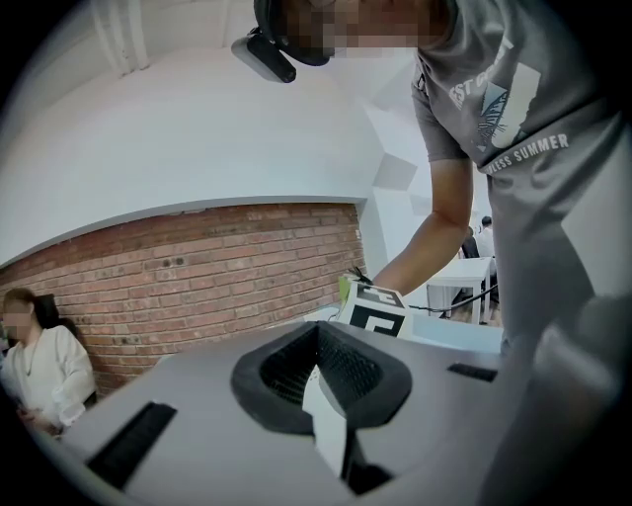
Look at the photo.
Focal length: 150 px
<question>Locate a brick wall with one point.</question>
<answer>[197, 266]</answer>
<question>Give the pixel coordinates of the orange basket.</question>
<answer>Can't see any orange basket.</answer>
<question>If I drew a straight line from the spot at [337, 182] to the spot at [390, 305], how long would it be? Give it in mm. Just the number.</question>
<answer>751</answer>
